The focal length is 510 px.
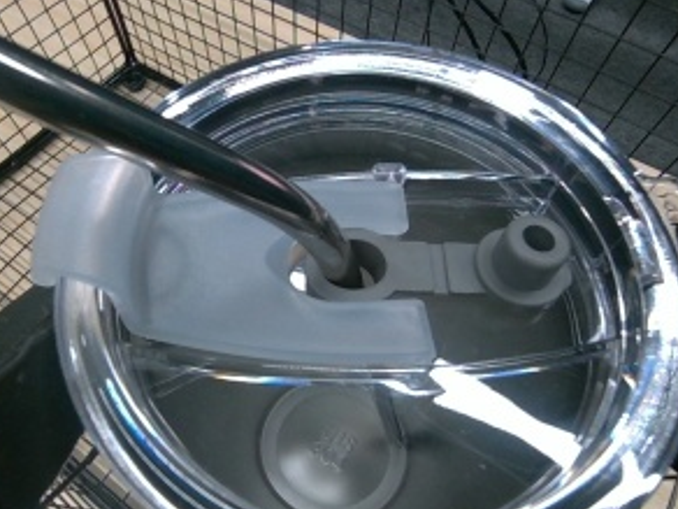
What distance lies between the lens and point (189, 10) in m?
0.372

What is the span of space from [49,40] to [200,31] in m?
0.108

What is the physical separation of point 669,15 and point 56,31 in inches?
64.85

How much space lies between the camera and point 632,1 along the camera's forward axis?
1.453 meters

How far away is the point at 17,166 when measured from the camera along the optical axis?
0.290 metres

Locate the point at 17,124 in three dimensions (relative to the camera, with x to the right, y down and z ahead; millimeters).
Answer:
(-206, -83, 307)

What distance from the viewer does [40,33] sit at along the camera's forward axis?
13.74 inches

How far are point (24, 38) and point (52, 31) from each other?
20mm

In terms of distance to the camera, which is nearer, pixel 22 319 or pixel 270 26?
pixel 22 319

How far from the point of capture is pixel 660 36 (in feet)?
4.584

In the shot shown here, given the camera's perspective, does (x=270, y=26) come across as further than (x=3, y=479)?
Yes

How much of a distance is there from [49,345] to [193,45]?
33.8cm

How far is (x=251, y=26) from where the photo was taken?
365 millimetres

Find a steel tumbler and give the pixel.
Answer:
[374,282]

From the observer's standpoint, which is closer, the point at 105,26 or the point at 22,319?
the point at 22,319

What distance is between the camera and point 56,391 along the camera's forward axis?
0.067m

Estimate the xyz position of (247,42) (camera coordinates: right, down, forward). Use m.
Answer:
(-0.067, -0.153, 0.359)

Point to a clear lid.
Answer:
[467, 317]

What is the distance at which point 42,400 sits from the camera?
0.064 metres
